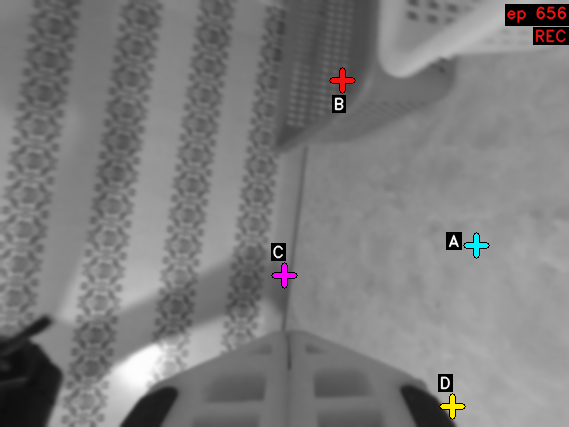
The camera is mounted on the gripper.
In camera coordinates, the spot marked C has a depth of 74.2 cm.
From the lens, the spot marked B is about 50.5 cm away.
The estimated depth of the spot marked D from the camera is 27.3 cm.
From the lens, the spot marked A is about 27.3 cm away.
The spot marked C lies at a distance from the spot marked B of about 40.8 cm.
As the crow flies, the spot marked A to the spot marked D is 12.8 cm.
